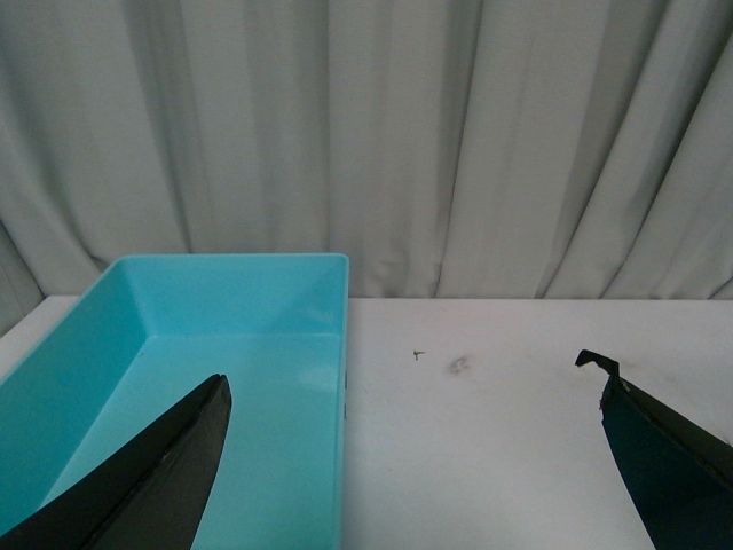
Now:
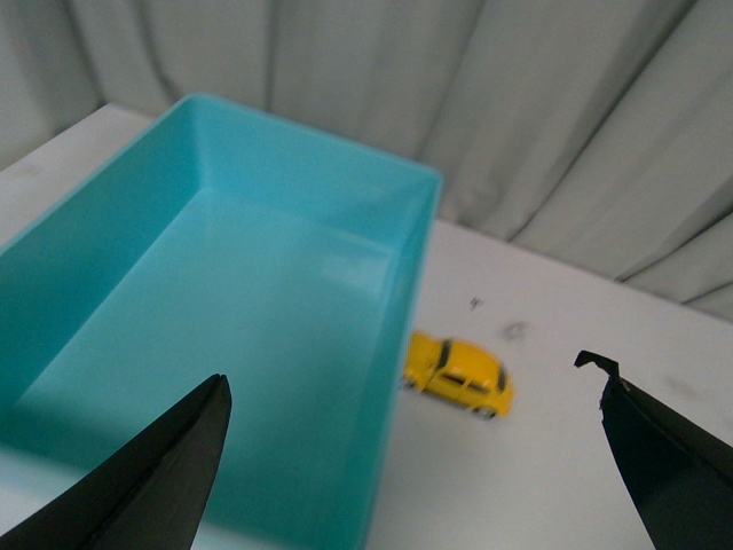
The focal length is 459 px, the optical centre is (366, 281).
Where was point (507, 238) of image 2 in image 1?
[432, 294]
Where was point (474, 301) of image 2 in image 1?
[416, 353]
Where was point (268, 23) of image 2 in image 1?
[170, 186]
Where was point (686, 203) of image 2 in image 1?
[550, 214]
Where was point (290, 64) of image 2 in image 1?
[197, 212]
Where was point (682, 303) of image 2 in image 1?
[597, 297]
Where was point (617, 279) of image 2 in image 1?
[537, 296]
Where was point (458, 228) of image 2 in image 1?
[387, 300]
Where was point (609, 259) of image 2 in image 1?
[520, 281]
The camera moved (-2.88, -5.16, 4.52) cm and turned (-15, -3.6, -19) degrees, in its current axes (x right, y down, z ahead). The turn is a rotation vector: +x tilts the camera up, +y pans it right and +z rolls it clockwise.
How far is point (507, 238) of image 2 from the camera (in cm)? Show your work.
Match in image 1: (432, 294)
Lens distortion: small
With the camera's turn undone = (432, 294) rotated by (15, 3.6, 19) degrees = (475, 200)
Shift in y = 200 - 238 = -38 px
Pixels from centre = 200 - 281 = -81 px
Depth = (focal length * move down - pixels from centre * move ahead) / shift = (459 * (-5.16) - (-81) * 4.52) / (-38) = (-2368.44 - (-366.12)) / (-38) = -2002.32 / (-38) = 52.7 cm
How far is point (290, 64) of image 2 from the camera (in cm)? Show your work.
Match in image 1: (197, 212)
Lens distortion: small
With the camera's turn undone = (197, 212) rotated by (15, 3.6, 19) degrees = (269, 34)
Shift in y = 34 - 64 = -30 px
Pixels from centre = 34 - 281 = -247 px
Depth = (focal length * move down - pixels from centre * move ahead) / shift = (459 * (-5.16) - (-247) * 4.52) / (-30) = (-2368.44 - (-1116.44)) / (-30) = -1252 / (-30) = 41.7 cm
